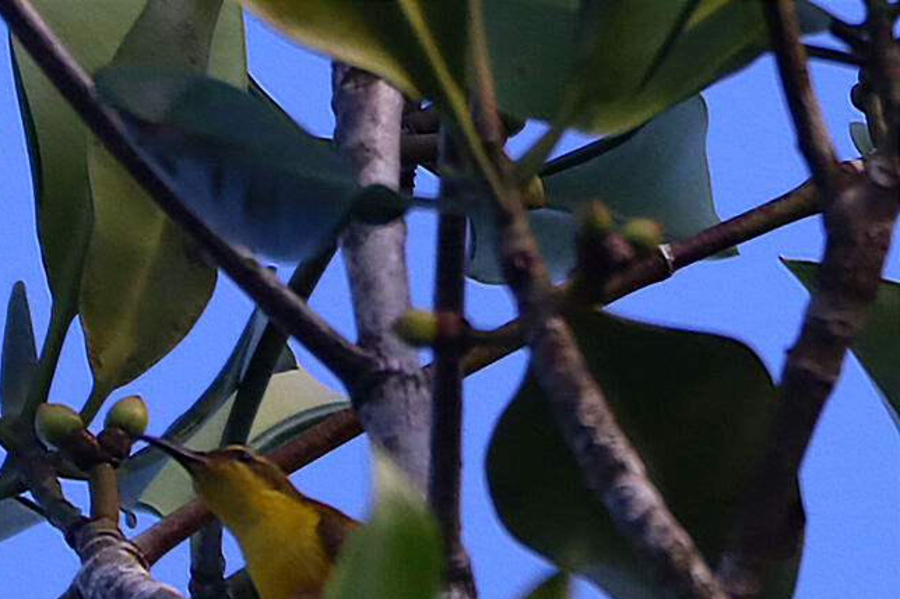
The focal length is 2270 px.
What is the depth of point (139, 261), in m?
0.853
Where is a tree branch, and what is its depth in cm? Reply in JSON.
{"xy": [446, 475], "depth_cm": 58.7}
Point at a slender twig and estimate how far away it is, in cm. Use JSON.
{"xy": [618, 454], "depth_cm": 55.0}
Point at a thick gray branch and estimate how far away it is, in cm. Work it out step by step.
Pixel: (383, 277)
Edges: (354, 67), (412, 482)
Span in pixels = sqrt((412 - 354)^2 + (482 - 67)^2) = 419 px
Actual span: about 12.5 cm
Distance = focal length * actual span / span in pixels = 2270 * 12.5 / 419 = 67.7 cm
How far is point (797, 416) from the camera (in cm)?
53.8
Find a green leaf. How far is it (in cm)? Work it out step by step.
Pixel: (677, 448)
Edges: (587, 577), (707, 334)
Span in pixels = sqrt((707 - 587)^2 + (577 - 334)^2) = 271 px
Actual span: about 7.6 cm
Distance = focal length * actual span / span in pixels = 2270 * 7.6 / 271 = 63.7 cm
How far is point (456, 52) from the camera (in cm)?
59.1
